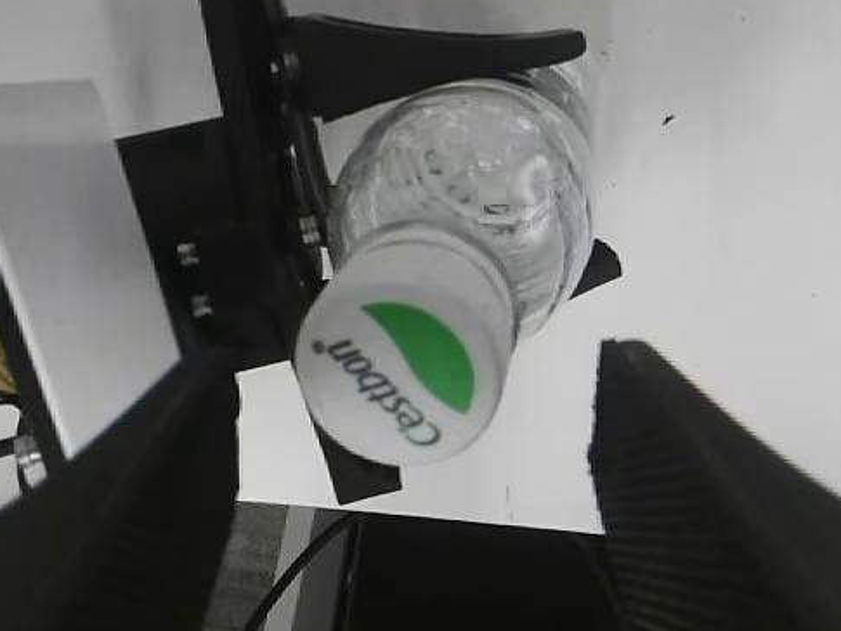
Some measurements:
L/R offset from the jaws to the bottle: 1.0 cm right
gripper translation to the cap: 0.2 cm left, then 0.7 cm up, then 0.6 cm forward
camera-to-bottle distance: 17.6 cm
